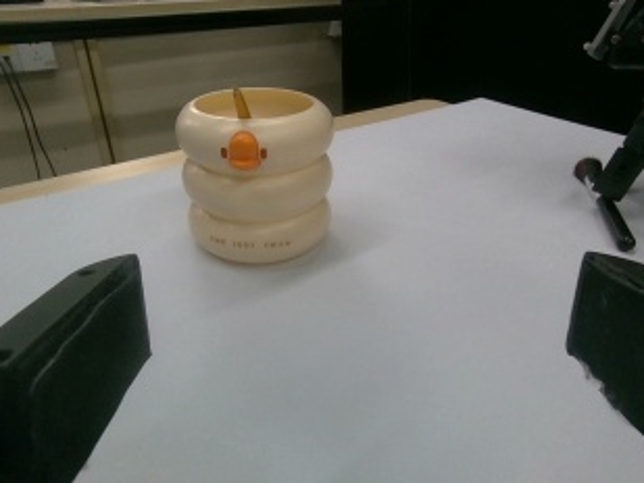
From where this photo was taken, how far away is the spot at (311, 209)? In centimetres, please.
About 30.5 centimetres.
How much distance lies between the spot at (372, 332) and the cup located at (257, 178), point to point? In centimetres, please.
About 11.2 centimetres.
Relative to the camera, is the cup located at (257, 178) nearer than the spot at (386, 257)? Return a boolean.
True
